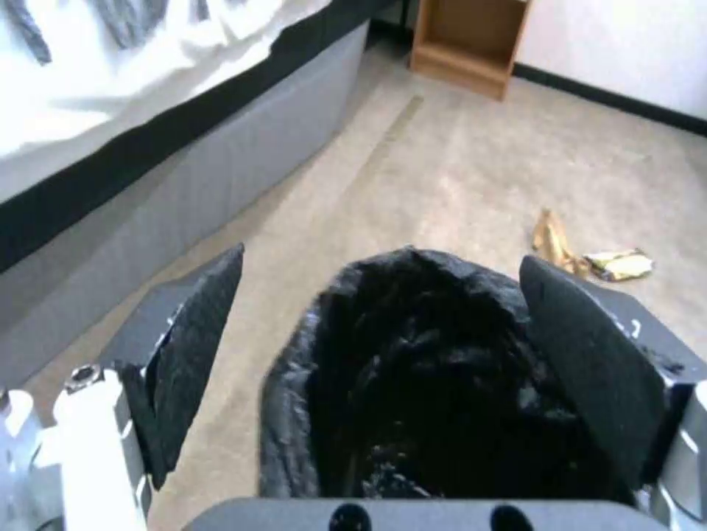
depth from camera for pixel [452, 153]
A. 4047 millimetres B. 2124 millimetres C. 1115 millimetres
C

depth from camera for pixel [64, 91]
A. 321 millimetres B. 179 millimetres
A

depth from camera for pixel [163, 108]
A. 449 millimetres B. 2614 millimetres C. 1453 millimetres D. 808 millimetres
A

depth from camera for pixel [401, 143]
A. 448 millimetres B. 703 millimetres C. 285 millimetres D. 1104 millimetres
D

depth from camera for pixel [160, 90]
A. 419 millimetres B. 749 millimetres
A

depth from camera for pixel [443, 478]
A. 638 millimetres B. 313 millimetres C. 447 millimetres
C

